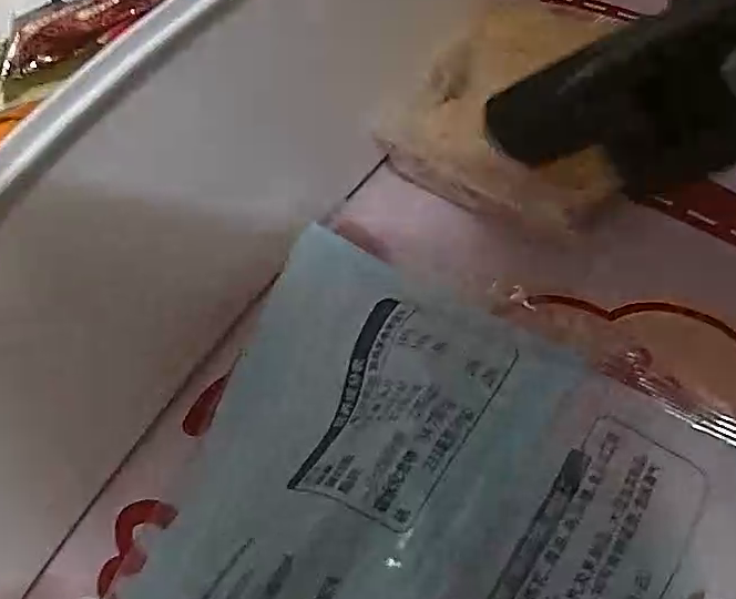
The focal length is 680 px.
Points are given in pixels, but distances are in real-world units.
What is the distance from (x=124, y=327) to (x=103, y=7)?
0.399 ft

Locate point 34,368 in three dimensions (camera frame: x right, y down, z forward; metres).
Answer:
(-0.060, 0.010, 0.113)

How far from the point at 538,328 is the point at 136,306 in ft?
0.296

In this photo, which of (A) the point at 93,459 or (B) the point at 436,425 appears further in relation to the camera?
(A) the point at 93,459

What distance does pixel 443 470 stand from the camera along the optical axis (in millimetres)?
106

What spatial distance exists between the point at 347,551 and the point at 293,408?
0.032 meters

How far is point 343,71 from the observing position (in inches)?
5.97

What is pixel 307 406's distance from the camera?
12.4 centimetres

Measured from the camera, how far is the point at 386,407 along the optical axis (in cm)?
11.6

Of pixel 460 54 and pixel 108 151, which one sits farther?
pixel 460 54

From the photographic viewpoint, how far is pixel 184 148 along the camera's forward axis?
12.2cm

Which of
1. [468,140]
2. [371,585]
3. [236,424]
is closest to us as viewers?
[371,585]

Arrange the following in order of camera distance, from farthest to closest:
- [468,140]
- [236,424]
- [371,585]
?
1. [468,140]
2. [236,424]
3. [371,585]

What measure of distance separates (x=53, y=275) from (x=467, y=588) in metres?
0.085

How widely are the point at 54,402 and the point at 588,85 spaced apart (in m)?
0.108

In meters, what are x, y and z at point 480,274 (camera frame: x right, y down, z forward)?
(0.028, -0.007, 0.169)

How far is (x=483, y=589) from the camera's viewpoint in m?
0.096

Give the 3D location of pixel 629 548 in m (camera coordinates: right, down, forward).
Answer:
(0.042, 0.039, 0.099)

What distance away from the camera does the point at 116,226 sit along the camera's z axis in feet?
0.381

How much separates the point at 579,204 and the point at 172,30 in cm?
10.5

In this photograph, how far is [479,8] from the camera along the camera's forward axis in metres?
0.188

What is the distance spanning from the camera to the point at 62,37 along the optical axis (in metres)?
0.191

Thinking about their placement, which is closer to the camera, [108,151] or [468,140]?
[108,151]
